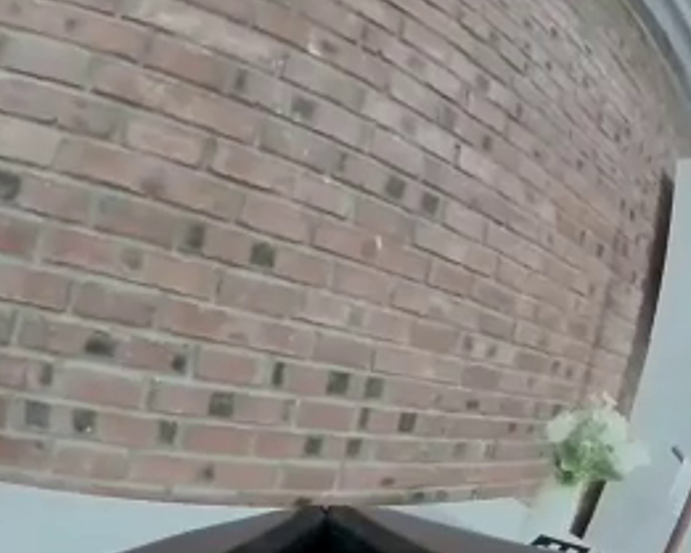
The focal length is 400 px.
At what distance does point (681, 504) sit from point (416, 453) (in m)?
0.690

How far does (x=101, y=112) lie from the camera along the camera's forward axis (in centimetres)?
46.5

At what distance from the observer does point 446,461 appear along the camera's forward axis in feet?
2.657

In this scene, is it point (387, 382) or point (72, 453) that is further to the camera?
point (387, 382)

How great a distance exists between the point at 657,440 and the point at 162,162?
151.0 centimetres

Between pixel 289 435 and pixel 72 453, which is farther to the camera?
pixel 289 435

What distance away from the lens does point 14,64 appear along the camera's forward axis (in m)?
0.401

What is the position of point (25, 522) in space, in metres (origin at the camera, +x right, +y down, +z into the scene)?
(-0.402, 0.302, 0.359)

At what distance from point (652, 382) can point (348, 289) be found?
3.746 ft

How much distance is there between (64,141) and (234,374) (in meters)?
0.403

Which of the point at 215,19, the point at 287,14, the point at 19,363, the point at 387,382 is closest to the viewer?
the point at 19,363

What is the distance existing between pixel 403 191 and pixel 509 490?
2.740 ft

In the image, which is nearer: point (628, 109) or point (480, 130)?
point (480, 130)

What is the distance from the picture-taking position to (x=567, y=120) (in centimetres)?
94.0

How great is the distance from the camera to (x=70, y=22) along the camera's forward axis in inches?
16.92

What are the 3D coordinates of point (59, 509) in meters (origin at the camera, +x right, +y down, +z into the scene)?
(-0.386, 0.309, 0.412)

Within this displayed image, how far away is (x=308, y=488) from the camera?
0.649 meters

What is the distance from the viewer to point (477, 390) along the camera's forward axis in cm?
83.7

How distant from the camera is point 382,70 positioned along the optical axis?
66.5 cm

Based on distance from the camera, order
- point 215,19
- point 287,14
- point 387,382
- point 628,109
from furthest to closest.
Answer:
point 628,109 > point 387,382 > point 287,14 > point 215,19

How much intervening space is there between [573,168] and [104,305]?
107.9 centimetres

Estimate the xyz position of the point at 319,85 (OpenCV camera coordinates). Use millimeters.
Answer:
(-40, -305, 611)

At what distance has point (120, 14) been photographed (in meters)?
0.461
